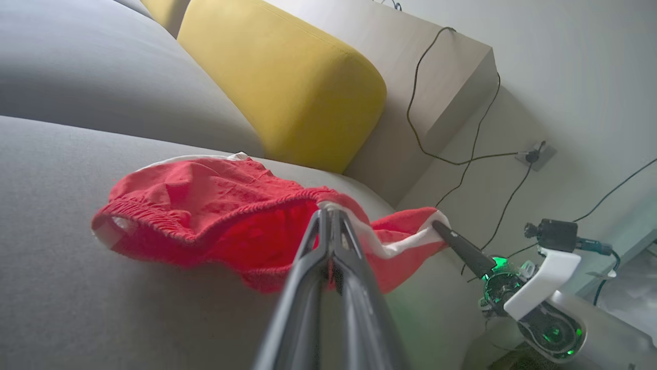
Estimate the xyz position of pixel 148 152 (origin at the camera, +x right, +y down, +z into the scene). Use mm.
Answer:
(-228, -31, 318)

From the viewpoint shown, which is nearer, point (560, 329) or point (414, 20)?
point (560, 329)

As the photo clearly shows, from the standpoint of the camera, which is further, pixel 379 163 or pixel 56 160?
pixel 379 163

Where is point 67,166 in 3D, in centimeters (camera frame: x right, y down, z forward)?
(-25.1, -1.0, 23.4)

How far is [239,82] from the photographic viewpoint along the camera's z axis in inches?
32.65

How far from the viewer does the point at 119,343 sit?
0.15m

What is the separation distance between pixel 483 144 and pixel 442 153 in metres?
0.14

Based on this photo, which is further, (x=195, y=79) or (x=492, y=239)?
(x=492, y=239)

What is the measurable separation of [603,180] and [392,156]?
0.62m

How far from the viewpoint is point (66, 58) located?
43.9cm

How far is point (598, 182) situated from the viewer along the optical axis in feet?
2.32

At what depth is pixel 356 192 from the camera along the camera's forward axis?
1.993 feet

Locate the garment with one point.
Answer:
(206, 216)

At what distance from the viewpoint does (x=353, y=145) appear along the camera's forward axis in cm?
84.1

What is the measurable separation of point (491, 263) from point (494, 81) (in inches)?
31.60

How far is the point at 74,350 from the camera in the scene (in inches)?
5.30

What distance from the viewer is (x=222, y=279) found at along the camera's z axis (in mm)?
224

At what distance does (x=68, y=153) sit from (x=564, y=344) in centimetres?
53.8
